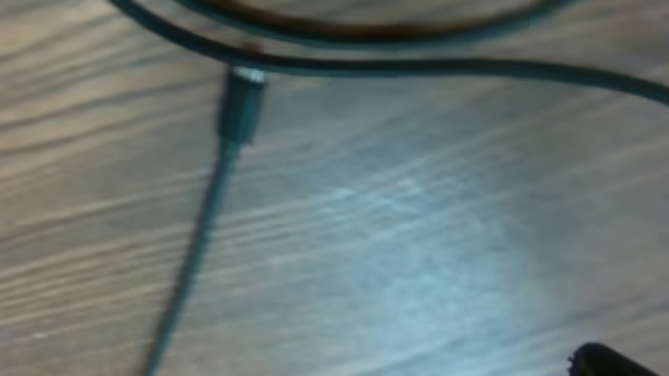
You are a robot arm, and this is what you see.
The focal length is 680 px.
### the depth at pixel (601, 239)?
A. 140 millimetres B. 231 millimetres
B. 231 millimetres

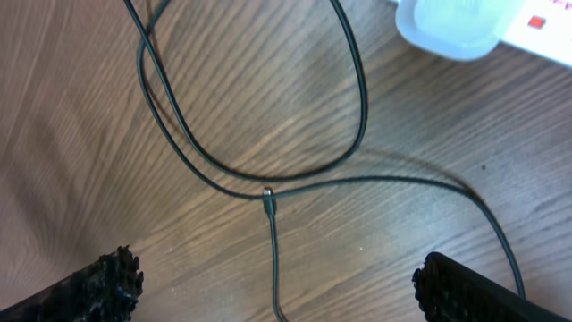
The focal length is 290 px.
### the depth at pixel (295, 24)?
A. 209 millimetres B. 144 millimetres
A. 209 millimetres

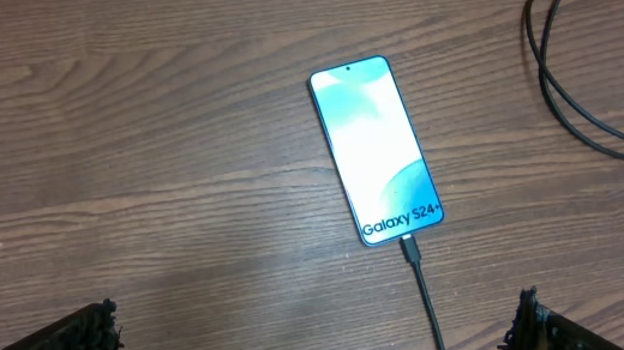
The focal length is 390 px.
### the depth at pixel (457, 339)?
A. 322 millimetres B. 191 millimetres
A. 322 millimetres

